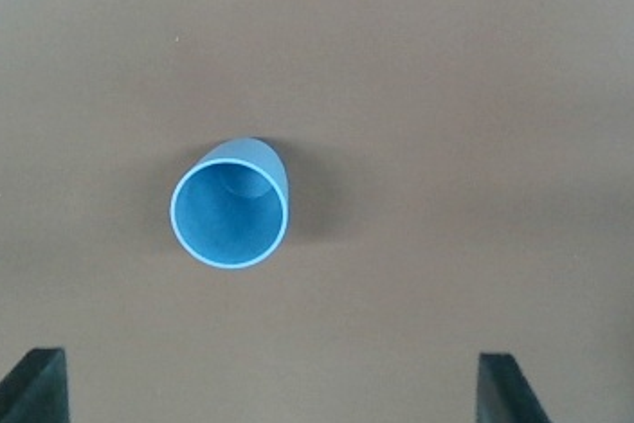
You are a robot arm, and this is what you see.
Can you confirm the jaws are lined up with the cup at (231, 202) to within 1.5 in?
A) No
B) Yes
A) No

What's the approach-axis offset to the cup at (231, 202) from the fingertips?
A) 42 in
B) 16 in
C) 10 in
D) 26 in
B) 16 in

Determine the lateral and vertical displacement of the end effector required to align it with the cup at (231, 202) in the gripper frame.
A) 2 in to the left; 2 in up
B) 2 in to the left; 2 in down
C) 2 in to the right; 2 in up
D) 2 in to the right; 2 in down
B) 2 in to the left; 2 in down

